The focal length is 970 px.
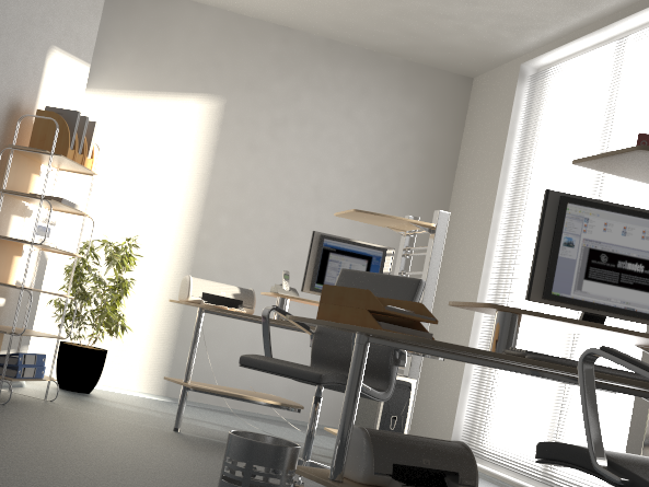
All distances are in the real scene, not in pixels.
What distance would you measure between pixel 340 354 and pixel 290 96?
3335 mm

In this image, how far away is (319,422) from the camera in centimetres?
749

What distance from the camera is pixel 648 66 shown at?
5.80 metres

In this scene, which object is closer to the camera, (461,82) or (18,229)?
(18,229)

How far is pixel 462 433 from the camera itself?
697 cm

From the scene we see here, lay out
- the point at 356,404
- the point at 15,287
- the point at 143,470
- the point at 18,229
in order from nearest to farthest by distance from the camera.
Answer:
1. the point at 356,404
2. the point at 143,470
3. the point at 15,287
4. the point at 18,229

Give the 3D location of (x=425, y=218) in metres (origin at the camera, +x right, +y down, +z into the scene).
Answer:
(0.80, -0.20, 7.81)

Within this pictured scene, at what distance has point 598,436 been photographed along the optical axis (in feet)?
7.38

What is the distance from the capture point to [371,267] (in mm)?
5932

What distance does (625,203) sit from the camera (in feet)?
18.7

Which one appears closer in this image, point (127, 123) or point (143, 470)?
point (143, 470)

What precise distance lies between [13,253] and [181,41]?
96.2 inches

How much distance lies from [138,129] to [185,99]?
43 centimetres

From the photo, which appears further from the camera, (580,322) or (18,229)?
(18,229)

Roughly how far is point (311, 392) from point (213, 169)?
1.87m

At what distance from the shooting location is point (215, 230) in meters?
7.31

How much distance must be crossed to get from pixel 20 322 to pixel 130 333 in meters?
1.26

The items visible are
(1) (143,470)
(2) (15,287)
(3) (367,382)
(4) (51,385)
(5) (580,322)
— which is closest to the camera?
(5) (580,322)

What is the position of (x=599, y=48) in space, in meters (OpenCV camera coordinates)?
(1.75, -1.25, 6.36)

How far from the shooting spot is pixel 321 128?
7588mm

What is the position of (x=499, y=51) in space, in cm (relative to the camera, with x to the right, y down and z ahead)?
(128, -140, 722)

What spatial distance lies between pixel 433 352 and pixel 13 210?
357 cm

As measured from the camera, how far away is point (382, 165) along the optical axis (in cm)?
772
